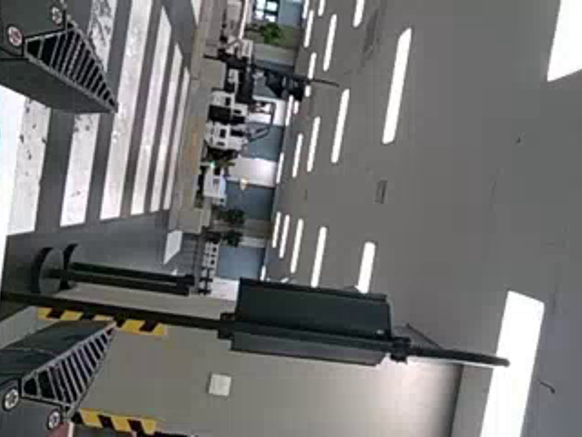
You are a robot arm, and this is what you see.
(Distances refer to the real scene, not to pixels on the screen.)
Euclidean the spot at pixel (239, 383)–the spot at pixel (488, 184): 200 centimetres
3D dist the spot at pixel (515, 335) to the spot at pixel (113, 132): 303 centimetres
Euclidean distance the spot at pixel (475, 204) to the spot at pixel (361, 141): 281 centimetres
